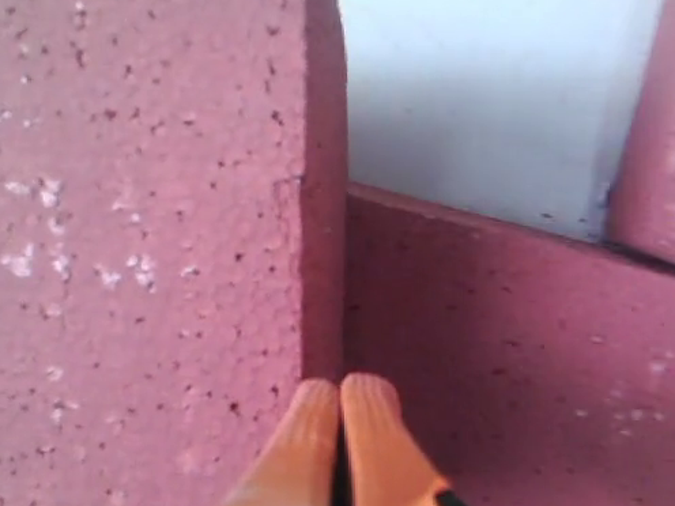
Distance from camera to the point at (472, 354): does it exceed 9 inches? Answer yes or no.

no

How far away from the viewer does the tilted brick at (117, 223) sit in inches?

The range from the camera to the tilted brick at (117, 223) is 5.0 inches.

In this photo, does the point at (464, 406) lie less than 4.6 inches from the point the shot was taken from? Answer yes or no.

no

Under 7 inches from the camera, the point at (195, 392)? Answer yes or no.

yes

How much further away from here is the point at (521, 295) than the point at (76, 434) in inches?

Relative to the point at (76, 434), the point at (521, 295) is further back by 1.0 inches.

how far is the tilted brick at (117, 223) from the point at (618, 271) in real life
Answer in inches.

In the real scene, the point at (618, 271) and the tilted brick at (117, 223) are separated by 4.5 inches, point to point.

Estimate the distance from the camera to the point at (618, 271). Answer in inches.

The point at (618, 271) sits 6.3 inches from the camera.

